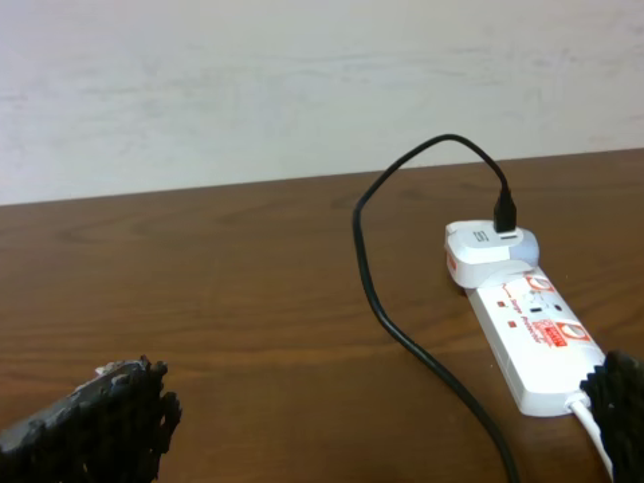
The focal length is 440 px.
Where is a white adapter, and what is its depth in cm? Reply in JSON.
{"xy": [546, 349], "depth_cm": 28.5}
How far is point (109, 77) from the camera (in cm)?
53.1
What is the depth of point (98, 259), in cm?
46.6
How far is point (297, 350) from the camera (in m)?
0.33
